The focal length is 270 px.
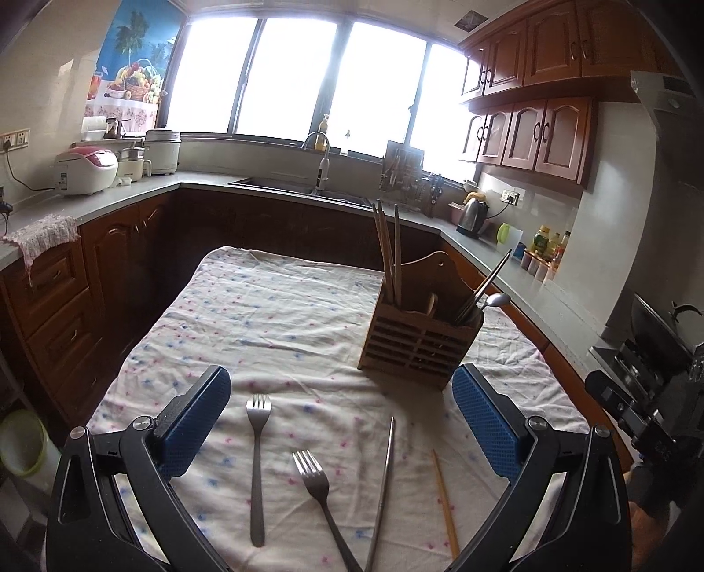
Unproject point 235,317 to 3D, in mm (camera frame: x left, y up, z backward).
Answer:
(172, -48, -429)

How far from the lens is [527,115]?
3.105 feet

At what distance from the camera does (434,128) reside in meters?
1.759

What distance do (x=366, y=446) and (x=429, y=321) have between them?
6.88 inches

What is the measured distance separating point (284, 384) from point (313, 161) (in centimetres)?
169.9

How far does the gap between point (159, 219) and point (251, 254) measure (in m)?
0.868

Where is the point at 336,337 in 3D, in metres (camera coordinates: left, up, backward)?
(0.003, -0.081, -0.445)

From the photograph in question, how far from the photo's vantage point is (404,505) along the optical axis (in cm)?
20.8

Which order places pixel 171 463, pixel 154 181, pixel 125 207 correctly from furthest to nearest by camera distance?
pixel 154 181
pixel 125 207
pixel 171 463

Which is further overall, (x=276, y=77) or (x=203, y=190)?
(x=276, y=77)

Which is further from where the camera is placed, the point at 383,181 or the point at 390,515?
the point at 383,181

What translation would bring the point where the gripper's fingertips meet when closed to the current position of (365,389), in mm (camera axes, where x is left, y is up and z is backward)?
(-38, -104, -225)

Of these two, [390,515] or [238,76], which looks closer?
[390,515]

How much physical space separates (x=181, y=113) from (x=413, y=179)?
6.302 ft

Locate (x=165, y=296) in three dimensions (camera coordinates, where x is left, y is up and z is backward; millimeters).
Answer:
(986, -46, -1326)

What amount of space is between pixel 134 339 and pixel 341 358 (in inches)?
46.68

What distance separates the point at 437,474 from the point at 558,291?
985 mm

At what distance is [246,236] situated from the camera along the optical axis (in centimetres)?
135.5

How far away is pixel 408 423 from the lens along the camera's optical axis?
0.312 meters

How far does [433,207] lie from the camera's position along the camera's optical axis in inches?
66.20

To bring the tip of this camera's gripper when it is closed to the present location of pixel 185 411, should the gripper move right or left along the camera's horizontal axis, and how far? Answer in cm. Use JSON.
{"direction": "left", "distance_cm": 5.0}

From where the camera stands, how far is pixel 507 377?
0.428 m

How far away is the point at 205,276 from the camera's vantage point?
0.521m

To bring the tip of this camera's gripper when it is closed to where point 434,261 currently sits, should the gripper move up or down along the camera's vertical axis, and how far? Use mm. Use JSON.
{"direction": "up", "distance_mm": 74}

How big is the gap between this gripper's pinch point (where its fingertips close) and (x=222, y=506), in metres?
0.199

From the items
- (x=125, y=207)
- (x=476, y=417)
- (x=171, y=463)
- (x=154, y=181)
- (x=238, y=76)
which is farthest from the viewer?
(x=238, y=76)

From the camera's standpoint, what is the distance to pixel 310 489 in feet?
0.670
